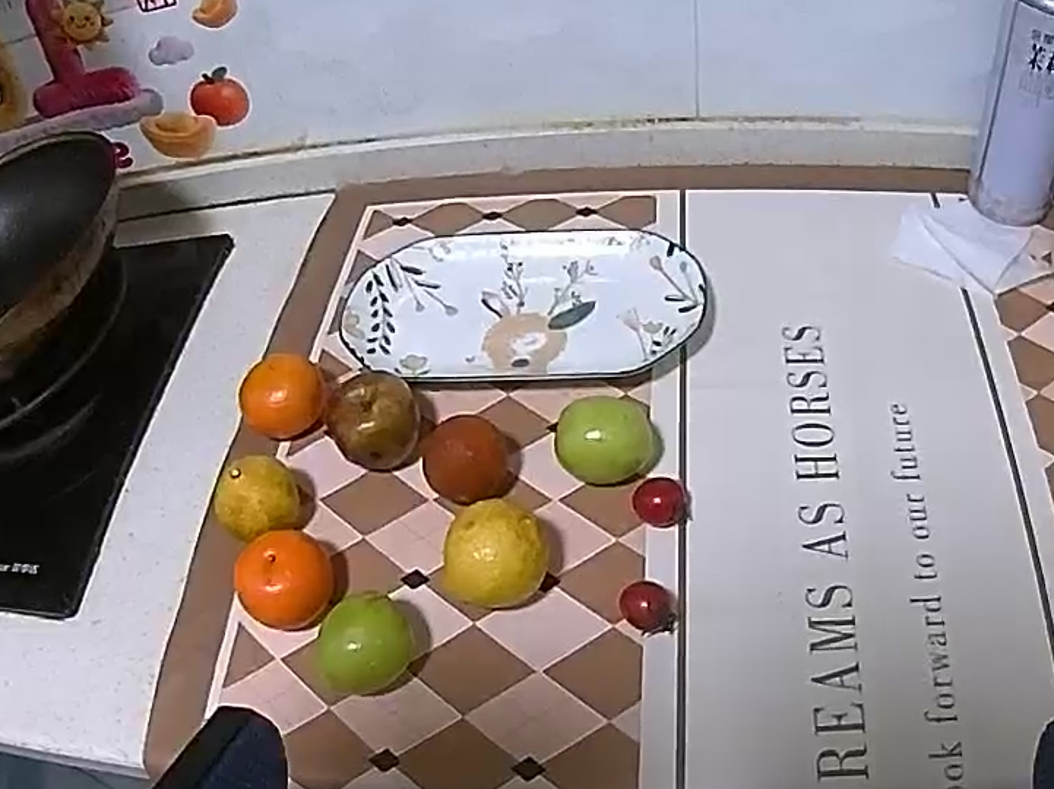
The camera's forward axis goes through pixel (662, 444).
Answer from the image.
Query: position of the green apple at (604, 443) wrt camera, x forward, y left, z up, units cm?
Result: 57.0, 3.5, 0.8
